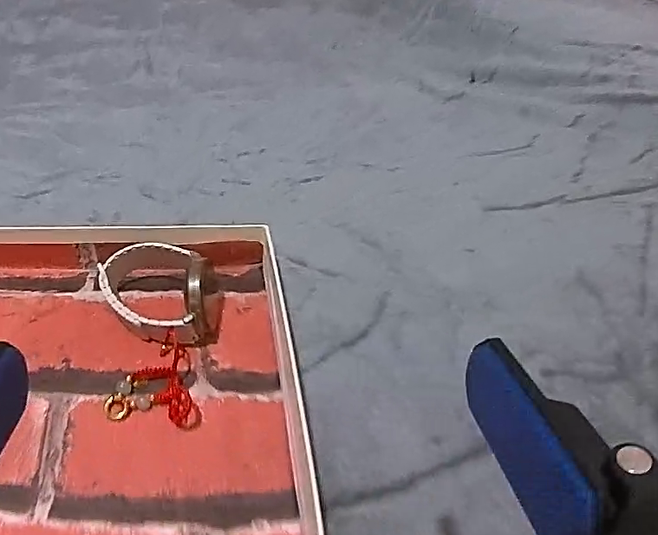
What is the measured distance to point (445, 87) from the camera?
2.015 ft

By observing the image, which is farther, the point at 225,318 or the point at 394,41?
the point at 394,41

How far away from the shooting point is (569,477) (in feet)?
0.246

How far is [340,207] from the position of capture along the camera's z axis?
425 millimetres

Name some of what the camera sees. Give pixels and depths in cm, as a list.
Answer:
- grey blanket (503, 131): 51.4 cm
- white-strapped watch (169, 291): 33.1 cm
- white-rimmed tray (292, 374): 25.4 cm

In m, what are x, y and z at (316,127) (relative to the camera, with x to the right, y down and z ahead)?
(-0.011, -0.142, 0.537)

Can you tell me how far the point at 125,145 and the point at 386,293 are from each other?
289mm

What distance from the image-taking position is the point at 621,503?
6.7cm

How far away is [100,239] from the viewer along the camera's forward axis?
12.80 inches

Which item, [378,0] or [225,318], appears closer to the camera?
[225,318]

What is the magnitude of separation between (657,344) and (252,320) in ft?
0.840

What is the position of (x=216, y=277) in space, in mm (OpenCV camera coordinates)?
(-73, 7, 343)

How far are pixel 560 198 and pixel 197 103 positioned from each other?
38.7cm

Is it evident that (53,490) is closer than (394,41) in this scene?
Yes

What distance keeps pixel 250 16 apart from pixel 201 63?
270 mm

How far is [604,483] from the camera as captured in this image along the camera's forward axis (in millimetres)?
71

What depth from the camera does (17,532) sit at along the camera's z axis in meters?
0.192

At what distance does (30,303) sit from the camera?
0.303 meters
